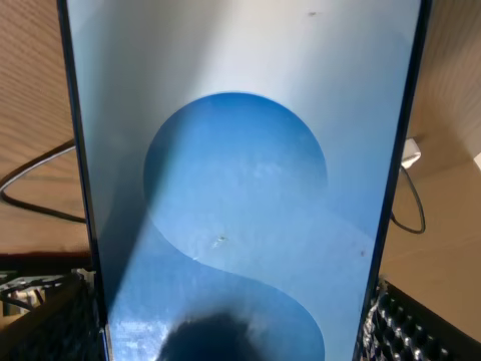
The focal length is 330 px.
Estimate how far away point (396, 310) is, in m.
0.081
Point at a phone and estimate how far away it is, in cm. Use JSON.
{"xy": [243, 95], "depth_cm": 7.2}
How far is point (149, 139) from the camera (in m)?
0.075
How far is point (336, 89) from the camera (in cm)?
7.1
